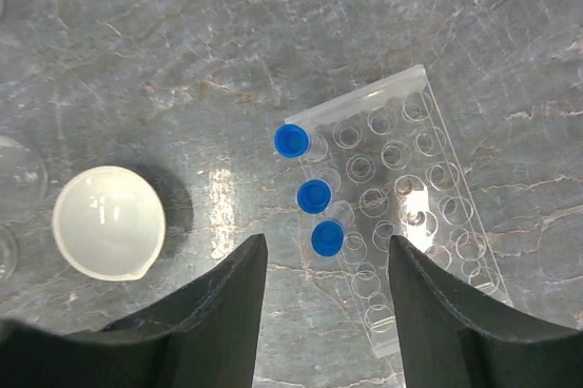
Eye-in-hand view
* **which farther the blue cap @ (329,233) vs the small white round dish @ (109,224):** the small white round dish
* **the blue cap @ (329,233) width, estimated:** 1.2cm
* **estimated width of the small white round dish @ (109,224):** 6.5cm
